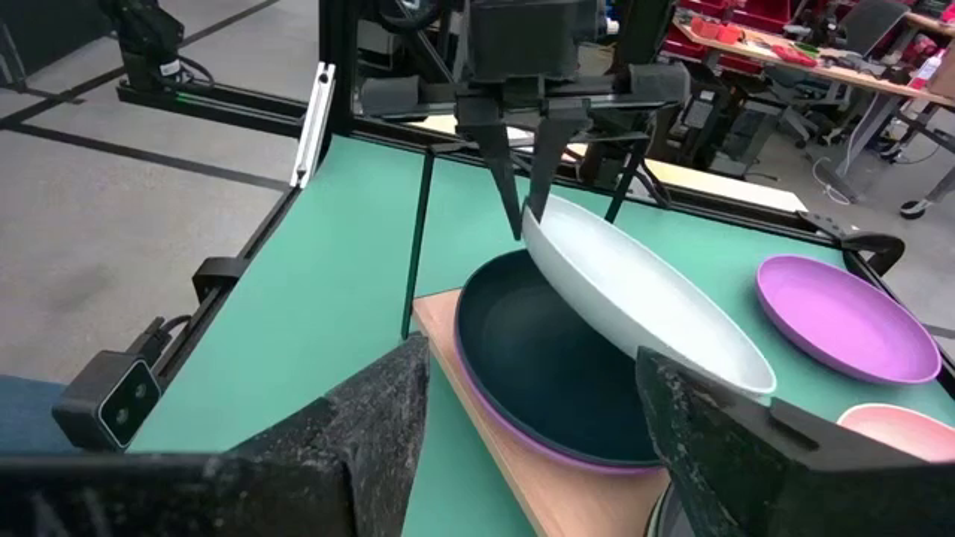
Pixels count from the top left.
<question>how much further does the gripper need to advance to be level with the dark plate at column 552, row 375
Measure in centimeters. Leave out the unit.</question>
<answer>19.1</answer>
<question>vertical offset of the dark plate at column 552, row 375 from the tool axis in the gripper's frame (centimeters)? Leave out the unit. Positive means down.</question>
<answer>+12.9</answer>
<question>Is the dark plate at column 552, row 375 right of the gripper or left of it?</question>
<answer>right</answer>
